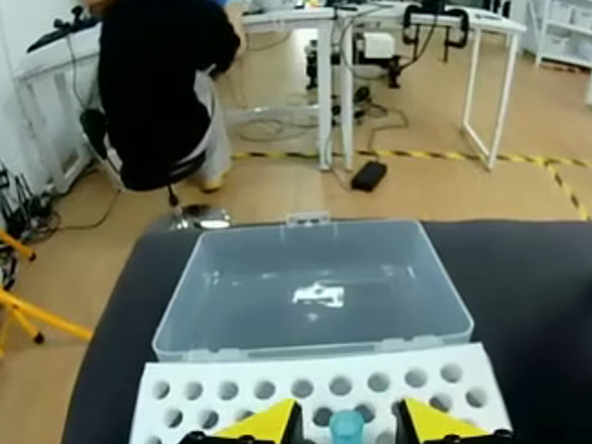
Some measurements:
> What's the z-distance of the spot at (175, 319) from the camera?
Its depth is about 17.0 cm.
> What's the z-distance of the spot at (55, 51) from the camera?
Around 140.8 cm.
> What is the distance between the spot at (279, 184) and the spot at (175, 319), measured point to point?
I'd say 160.6 cm.
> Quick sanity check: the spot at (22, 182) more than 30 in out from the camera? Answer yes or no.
yes
